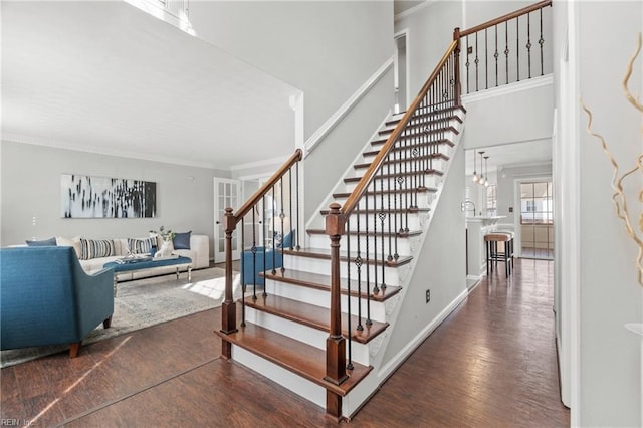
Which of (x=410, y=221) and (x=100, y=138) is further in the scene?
(x=100, y=138)

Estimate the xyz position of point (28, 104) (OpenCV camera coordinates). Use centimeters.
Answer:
(-347, -129, 336)

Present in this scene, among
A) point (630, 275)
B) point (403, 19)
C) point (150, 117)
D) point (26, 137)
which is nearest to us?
point (630, 275)

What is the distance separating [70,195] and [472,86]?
7709mm

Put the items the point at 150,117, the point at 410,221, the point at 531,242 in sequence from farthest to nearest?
the point at 531,242 → the point at 150,117 → the point at 410,221

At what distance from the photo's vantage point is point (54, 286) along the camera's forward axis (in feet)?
7.43

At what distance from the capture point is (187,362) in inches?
91.3

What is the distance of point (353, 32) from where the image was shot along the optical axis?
12.8ft

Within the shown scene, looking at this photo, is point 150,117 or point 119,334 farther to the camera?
point 150,117

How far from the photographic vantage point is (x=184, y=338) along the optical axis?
109 inches

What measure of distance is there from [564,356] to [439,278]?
122cm

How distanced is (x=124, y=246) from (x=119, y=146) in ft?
6.33

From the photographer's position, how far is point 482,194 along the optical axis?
8.84 m

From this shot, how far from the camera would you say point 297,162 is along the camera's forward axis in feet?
10.2

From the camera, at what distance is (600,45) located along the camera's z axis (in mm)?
1096

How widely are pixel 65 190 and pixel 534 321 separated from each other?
740cm

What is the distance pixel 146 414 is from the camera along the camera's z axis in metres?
1.71

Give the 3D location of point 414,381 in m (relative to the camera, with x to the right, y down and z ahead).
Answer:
(0.65, 1.18, 2.00)

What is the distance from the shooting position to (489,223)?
602cm

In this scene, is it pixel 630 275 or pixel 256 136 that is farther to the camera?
pixel 256 136

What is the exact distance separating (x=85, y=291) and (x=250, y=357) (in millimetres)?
1563

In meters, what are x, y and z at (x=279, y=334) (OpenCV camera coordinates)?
(-0.33, 0.96, 2.26)

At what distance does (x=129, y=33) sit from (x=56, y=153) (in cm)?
434
